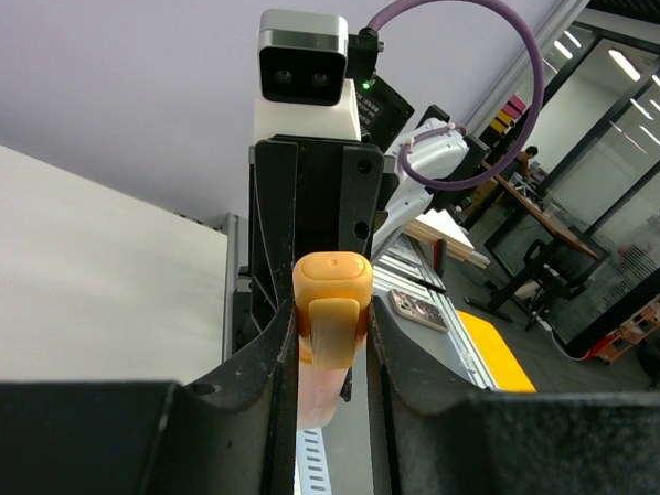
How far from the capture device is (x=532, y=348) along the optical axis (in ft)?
11.710

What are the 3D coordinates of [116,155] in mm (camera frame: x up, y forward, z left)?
(149, 705, 346)

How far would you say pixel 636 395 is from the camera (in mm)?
34

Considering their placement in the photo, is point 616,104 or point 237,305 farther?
point 616,104

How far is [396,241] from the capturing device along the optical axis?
116.4 cm

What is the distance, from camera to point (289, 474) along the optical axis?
0.340 ft

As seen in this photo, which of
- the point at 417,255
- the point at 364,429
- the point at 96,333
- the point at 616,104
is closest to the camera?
the point at 96,333

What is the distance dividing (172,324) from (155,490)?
530 mm

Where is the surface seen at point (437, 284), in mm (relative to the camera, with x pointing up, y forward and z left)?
(-97, 1117, -279)

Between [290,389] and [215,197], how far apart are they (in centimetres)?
71.4

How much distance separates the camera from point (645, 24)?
446.0 centimetres

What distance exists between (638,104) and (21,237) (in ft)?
17.626

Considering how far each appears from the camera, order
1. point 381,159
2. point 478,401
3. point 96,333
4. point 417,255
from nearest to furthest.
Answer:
point 478,401
point 381,159
point 96,333
point 417,255

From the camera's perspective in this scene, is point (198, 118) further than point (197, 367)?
Yes

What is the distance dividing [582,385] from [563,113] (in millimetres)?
2961

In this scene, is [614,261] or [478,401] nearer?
[478,401]

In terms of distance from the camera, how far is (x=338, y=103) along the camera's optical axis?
22.9 centimetres

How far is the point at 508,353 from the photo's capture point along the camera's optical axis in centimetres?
206.2

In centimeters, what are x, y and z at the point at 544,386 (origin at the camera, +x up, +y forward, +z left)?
(-102.5, 312.6, -158.3)

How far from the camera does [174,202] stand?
771 mm

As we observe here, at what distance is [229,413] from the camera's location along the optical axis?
0.053 m

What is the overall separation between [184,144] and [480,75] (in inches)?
20.06

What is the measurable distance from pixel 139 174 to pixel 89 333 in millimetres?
353
